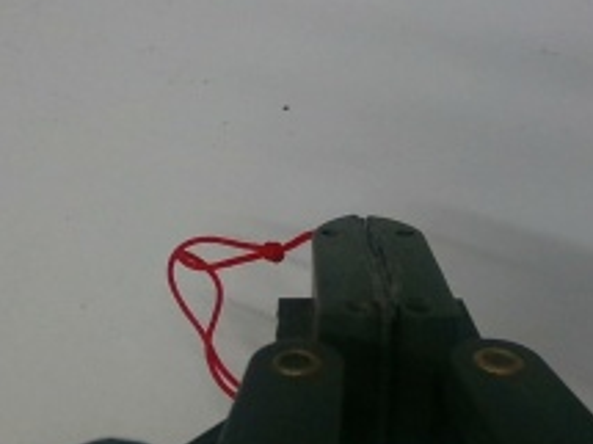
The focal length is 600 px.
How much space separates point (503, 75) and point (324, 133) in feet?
0.164

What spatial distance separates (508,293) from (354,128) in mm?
61

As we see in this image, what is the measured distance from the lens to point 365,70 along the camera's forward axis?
17.2cm

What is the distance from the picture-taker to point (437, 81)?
163mm

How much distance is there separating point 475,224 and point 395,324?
75 mm

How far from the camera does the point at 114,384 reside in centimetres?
16.7

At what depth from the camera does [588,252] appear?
0.443 ft

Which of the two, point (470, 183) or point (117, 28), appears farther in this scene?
point (117, 28)

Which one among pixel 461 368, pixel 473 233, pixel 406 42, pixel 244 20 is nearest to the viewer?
pixel 461 368

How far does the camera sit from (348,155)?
165 millimetres

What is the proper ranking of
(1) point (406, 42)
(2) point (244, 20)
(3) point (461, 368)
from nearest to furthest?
(3) point (461, 368) → (1) point (406, 42) → (2) point (244, 20)

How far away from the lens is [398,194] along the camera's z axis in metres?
0.156

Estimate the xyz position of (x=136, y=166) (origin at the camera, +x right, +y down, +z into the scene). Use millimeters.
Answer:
(-50, -17, 189)

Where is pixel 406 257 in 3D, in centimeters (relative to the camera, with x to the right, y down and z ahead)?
(1.7, 0.6, 9.3)

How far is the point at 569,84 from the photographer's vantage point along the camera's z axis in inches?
5.88

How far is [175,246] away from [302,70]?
0.211 ft

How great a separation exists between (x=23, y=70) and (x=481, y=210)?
0.567 ft

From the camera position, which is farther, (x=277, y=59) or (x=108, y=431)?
(x=277, y=59)

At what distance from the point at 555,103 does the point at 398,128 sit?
1.57 inches

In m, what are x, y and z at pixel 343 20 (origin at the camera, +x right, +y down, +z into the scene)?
(0.014, -0.060, 0.180)

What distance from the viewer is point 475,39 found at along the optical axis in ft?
0.533

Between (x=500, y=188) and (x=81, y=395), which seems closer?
(x=500, y=188)

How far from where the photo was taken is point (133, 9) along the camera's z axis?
0.697 ft
